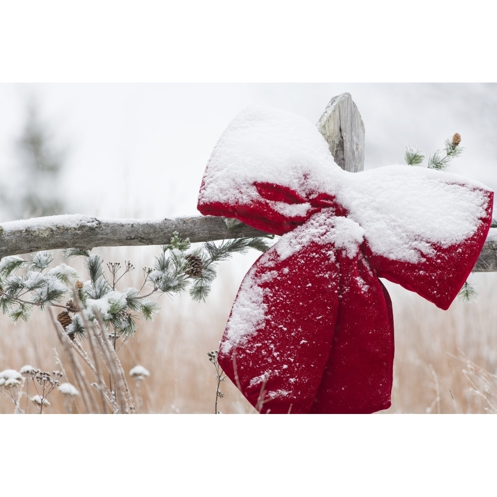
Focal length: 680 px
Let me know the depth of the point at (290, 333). Estimated at 133.2 centimeters.
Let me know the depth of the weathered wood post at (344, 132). Estimated at 156.2 centimeters.
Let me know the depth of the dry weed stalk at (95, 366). Estimated at 132.1 centimeters.
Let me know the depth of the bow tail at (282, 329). Estimated at 133.4 centimeters.
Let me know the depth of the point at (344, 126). Estimated at 156.3 centimeters.
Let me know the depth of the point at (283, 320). Estimated at 133.6 centimeters.
